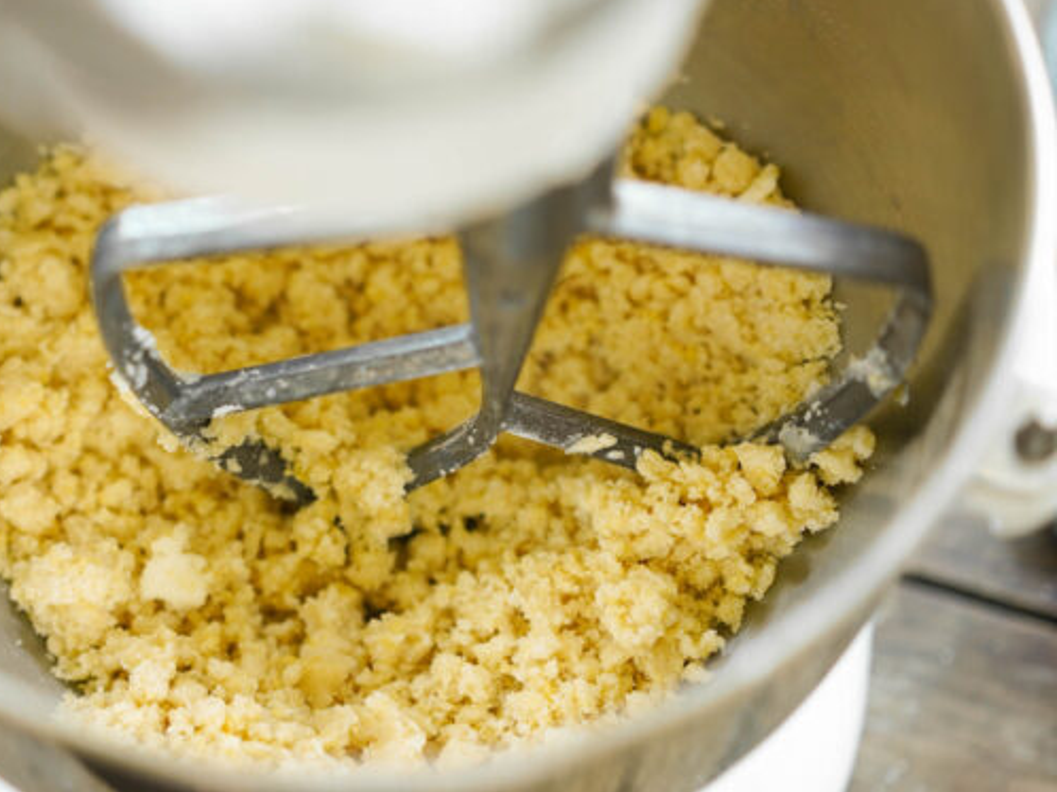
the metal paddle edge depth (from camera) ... 369 millimetres.
